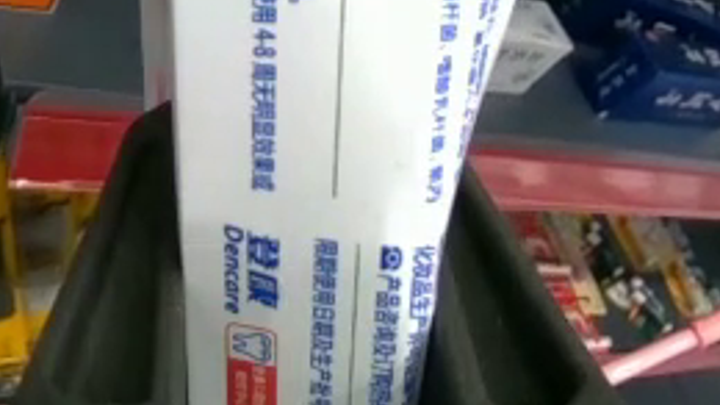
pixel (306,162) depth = 0.08 m.
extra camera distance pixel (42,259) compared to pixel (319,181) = 0.68 m.
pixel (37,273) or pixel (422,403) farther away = Pixel (37,273).
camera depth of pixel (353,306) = 0.09 m.
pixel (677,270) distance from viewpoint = 1.52 m.
